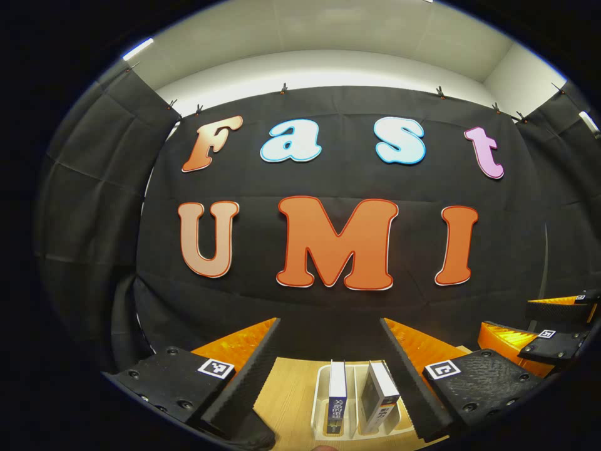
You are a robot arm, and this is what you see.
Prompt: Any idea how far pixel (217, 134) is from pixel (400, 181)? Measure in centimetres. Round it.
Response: 80 cm

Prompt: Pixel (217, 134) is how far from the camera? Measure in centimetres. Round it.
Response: 78 cm

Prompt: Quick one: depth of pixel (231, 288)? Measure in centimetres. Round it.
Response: 68 cm

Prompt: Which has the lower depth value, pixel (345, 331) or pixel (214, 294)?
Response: pixel (345, 331)

